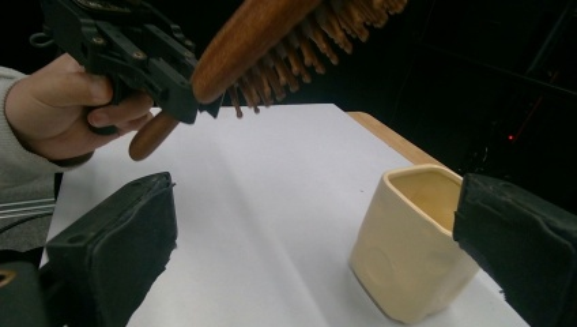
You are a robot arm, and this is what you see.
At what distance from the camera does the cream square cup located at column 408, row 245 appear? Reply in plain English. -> 0.217 m.
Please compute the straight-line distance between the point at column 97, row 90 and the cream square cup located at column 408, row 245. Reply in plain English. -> Approximately 0.243 m.
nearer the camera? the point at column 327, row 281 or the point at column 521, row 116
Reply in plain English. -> I'd say the point at column 327, row 281.
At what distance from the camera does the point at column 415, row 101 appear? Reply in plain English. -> It's 1.542 m away.
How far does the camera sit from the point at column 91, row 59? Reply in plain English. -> 0.172 m from the camera.
